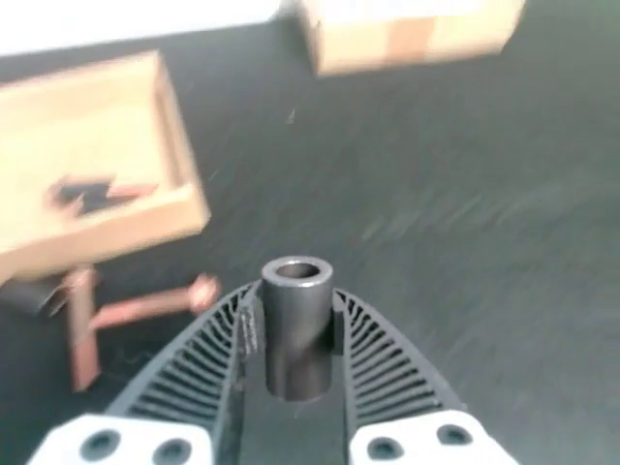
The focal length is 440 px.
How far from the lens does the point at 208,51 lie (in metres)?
0.433

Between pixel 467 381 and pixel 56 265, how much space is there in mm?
272

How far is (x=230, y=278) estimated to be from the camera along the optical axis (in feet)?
0.982

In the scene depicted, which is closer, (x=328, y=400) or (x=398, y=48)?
(x=328, y=400)

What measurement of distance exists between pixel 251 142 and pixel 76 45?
0.237m

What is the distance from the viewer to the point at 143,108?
38.5cm

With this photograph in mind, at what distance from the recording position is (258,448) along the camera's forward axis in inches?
9.44

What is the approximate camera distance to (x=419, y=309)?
27.7 cm

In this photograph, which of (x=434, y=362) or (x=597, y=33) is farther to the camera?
(x=597, y=33)

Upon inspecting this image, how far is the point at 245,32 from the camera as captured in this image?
44.6 cm

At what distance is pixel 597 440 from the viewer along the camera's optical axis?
0.751 feet

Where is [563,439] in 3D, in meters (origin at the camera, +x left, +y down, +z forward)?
(-0.135, 0.112, 0.231)

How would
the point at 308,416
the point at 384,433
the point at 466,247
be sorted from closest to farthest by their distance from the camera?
the point at 384,433 → the point at 308,416 → the point at 466,247

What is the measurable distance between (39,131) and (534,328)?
1.333 feet

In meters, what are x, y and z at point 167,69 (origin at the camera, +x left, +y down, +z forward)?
(0.134, -0.151, 0.424)

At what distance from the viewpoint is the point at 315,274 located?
13.2 centimetres

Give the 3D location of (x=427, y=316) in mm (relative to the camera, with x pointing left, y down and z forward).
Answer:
(-76, 56, 274)

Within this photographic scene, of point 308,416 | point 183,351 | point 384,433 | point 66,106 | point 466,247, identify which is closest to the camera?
point 384,433

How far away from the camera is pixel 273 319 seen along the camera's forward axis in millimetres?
123

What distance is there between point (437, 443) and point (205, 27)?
46.8cm

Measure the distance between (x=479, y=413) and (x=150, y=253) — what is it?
0.234 metres

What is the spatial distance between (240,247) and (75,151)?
0.171 meters

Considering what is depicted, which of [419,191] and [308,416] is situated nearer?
[308,416]
